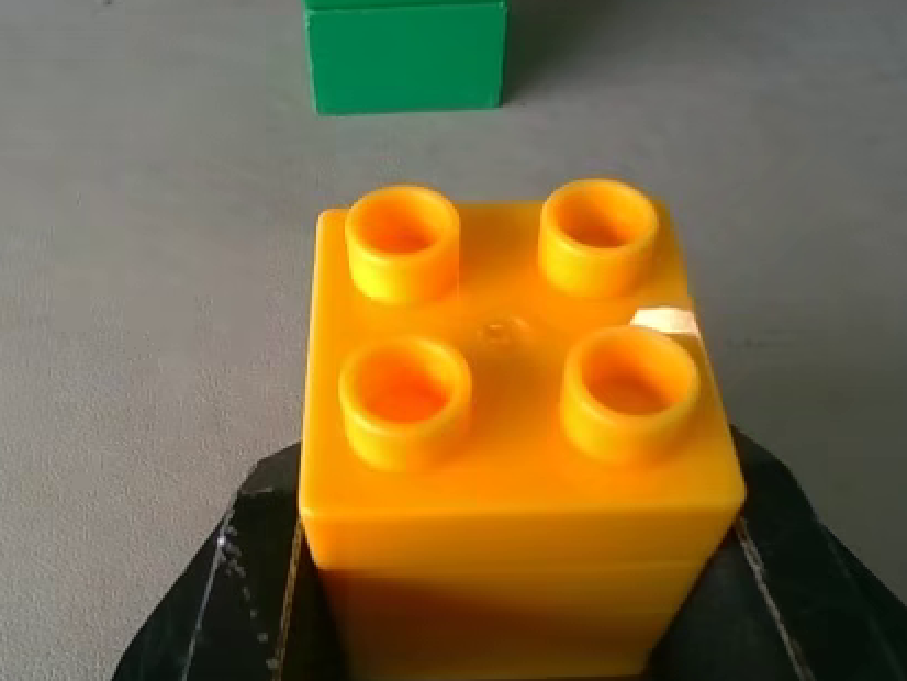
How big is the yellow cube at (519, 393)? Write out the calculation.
Physical size ≈ 4.6 cm
Edges: (515, 202), (527, 676)
Size in the image = √((527 - 515)² + (676 - 202)²) = 474 px
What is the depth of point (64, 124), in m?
0.147
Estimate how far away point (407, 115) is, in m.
0.146
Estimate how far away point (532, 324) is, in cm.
7.6
